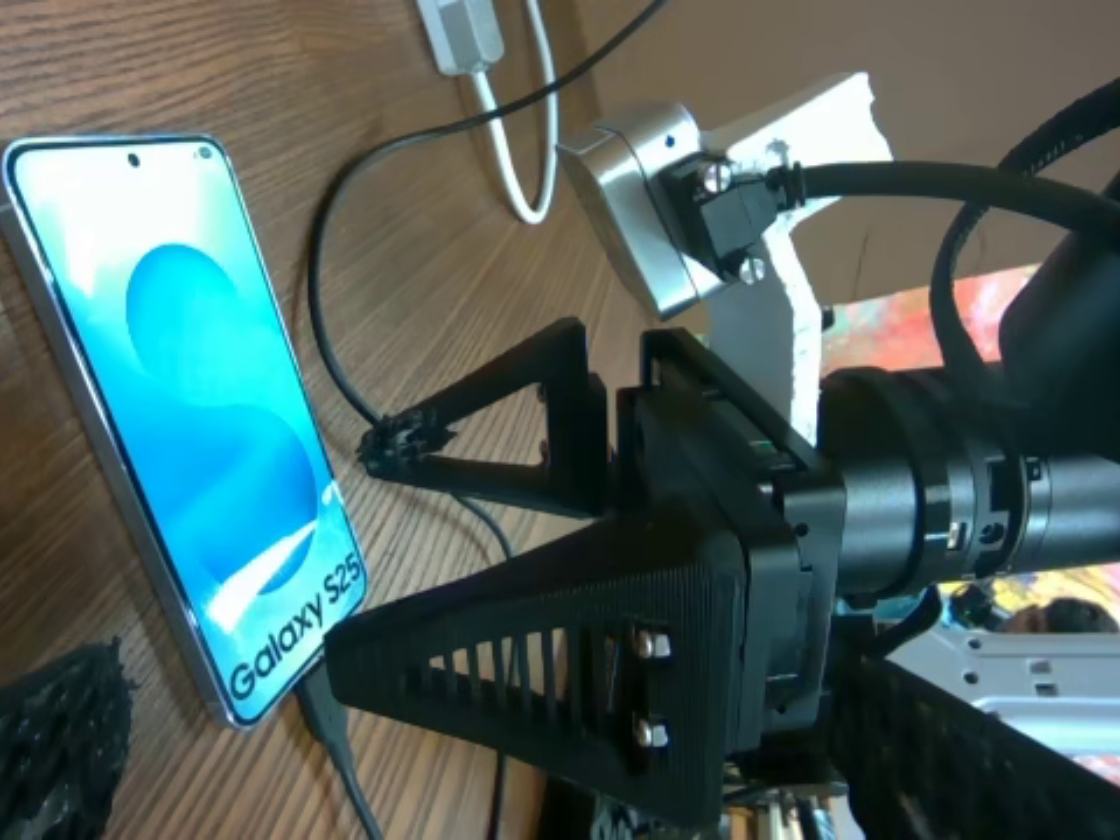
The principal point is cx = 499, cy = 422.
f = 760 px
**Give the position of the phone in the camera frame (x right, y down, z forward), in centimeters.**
[-8.5, -4.7, 17.3]

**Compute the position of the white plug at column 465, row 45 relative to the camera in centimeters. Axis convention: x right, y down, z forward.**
[-1.5, -18.8, 37.5]

